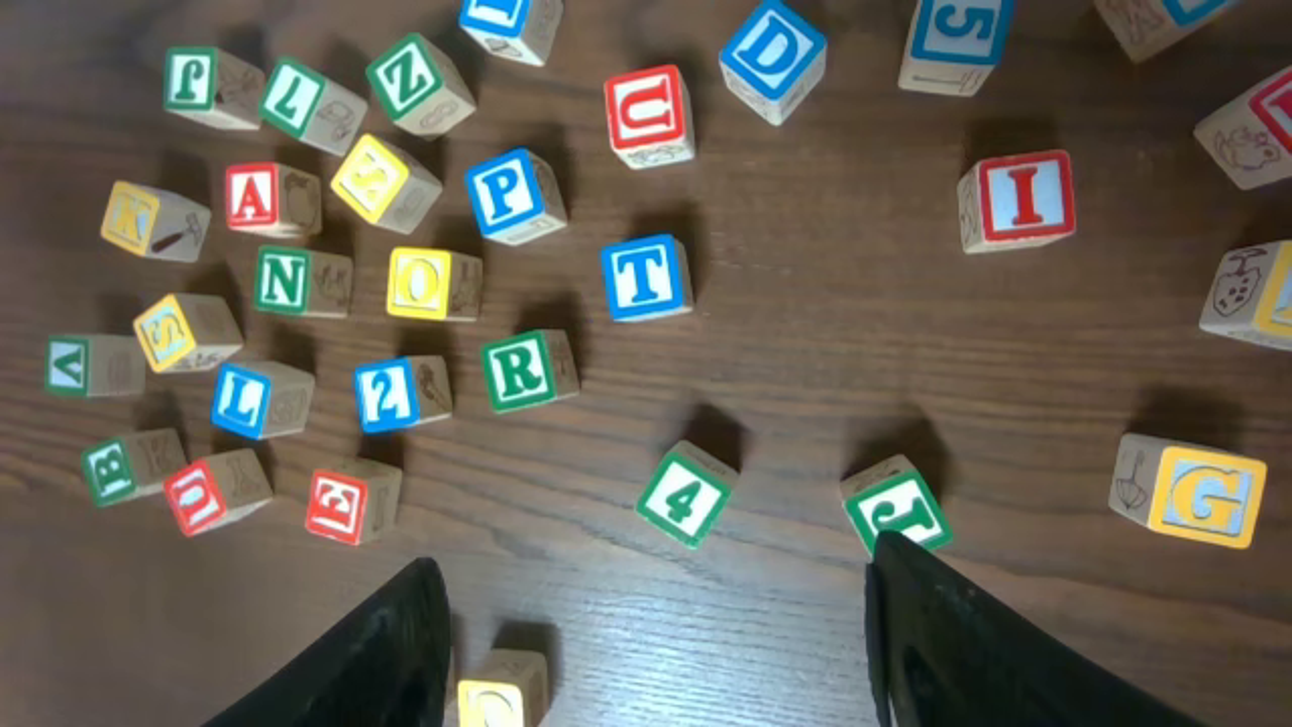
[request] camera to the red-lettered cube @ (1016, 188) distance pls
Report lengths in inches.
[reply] 9.0 inches
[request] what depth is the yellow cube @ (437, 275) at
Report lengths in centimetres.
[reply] 28.3 centimetres
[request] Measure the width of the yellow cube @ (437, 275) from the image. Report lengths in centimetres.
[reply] 4.0 centimetres
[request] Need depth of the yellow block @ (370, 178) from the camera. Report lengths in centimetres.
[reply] 29.0 centimetres
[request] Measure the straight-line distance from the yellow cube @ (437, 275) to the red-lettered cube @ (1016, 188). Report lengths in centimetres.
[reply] 22.8 centimetres
